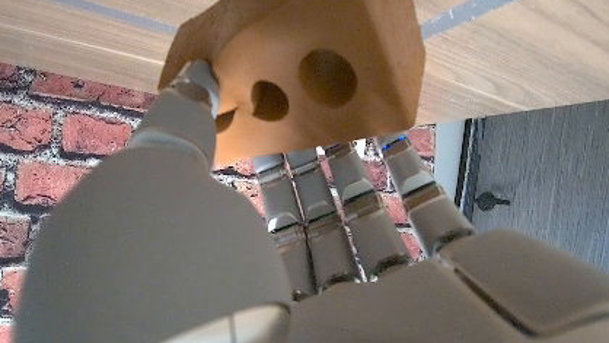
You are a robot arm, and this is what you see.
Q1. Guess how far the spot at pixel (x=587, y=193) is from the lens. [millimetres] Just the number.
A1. 1321

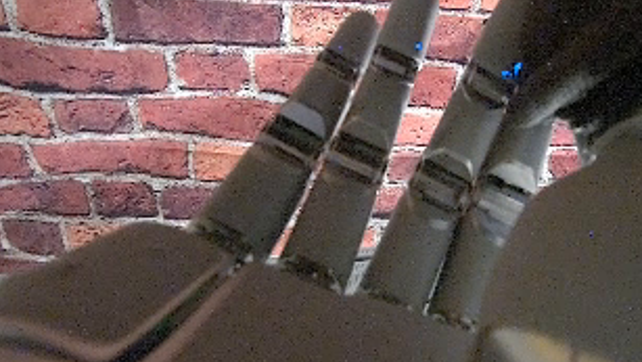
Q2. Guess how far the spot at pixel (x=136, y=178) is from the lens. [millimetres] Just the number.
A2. 745

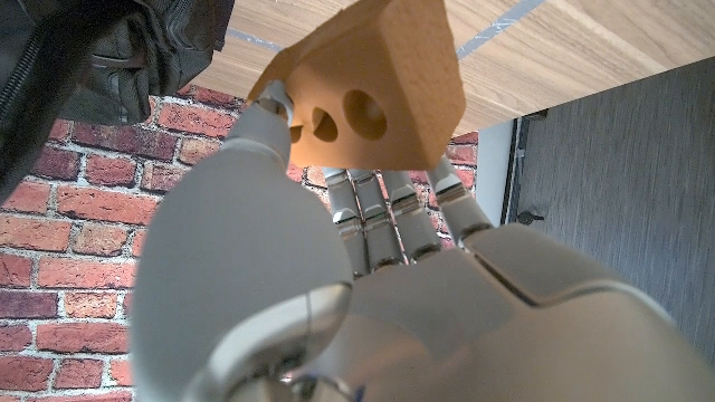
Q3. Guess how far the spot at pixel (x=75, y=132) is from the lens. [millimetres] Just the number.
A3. 519

